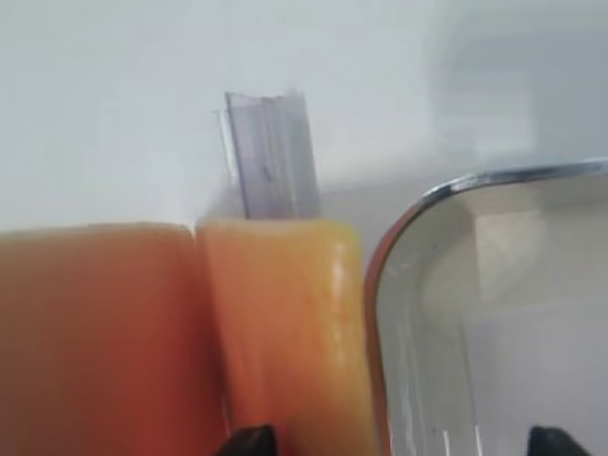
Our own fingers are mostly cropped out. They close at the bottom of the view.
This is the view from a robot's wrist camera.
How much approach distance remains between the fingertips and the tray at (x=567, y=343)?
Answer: About 5.4 cm
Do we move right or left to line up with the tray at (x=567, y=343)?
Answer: Right
